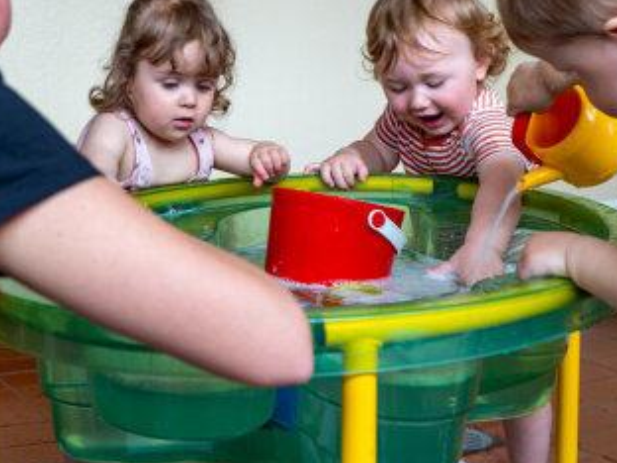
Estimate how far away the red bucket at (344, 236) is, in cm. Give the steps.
Edges: (267, 236), (406, 237)
Actual span ≈ 16.2 cm
Apparent span = √((406 - 267)² + (237 - 236)²) = 139 px
Focal length ≈ 1070 px
Distance = focal length × actual span / apparent span = 1070 × 16.2 / 139 = 124.7 cm
